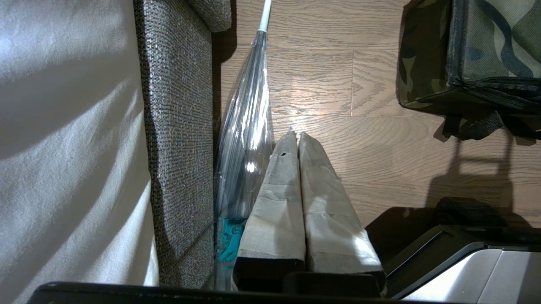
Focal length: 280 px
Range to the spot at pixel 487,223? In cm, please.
43.5 centimetres or so.
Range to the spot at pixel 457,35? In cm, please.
36.9 centimetres or so.
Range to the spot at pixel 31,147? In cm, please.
12.8 centimetres or so.
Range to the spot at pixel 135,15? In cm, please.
23.7 centimetres or so.
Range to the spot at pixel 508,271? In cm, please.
31.5 centimetres or so.
